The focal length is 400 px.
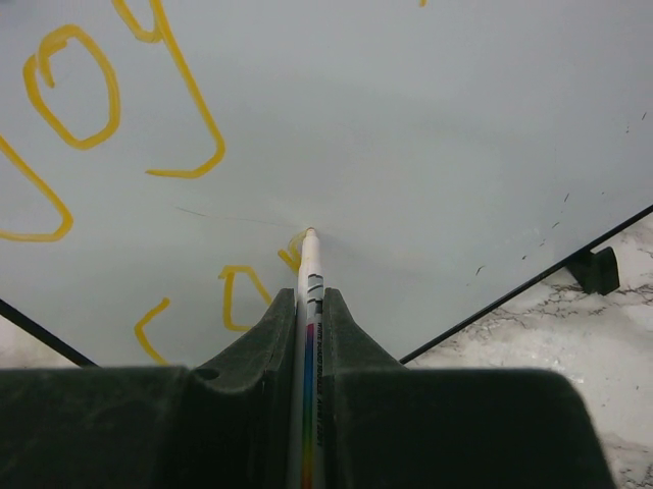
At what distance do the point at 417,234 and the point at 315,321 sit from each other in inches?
3.87

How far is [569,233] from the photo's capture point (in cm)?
24.0

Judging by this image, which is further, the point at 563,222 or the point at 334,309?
the point at 563,222

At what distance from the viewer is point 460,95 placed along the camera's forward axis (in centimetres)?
17.0

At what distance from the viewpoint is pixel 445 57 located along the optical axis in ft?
0.524

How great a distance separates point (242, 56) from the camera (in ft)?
0.453

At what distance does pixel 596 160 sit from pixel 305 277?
0.177 m

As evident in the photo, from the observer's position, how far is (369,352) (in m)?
0.089

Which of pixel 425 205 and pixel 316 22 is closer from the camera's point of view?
pixel 316 22

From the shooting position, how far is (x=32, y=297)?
0.526 feet

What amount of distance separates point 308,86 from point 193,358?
143 millimetres

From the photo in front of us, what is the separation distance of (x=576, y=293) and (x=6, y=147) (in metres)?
0.316

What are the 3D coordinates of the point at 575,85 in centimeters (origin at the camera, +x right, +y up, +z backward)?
(11.6, 7.6, -18.6)

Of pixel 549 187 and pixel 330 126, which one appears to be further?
pixel 549 187

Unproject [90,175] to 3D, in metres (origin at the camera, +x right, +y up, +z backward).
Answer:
(-0.086, 0.026, -0.144)

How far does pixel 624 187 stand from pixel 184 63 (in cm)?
24.6

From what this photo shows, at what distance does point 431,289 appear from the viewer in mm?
230

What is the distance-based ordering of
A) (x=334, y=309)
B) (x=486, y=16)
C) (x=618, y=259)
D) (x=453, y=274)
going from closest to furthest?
(x=334, y=309)
(x=486, y=16)
(x=453, y=274)
(x=618, y=259)

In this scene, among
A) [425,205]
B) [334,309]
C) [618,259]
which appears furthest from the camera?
[618,259]

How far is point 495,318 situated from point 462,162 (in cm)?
13.4

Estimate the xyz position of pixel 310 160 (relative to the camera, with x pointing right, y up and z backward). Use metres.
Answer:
(-0.008, 0.035, -0.164)

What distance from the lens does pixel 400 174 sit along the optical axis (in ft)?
0.595

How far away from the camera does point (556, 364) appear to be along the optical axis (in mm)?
262
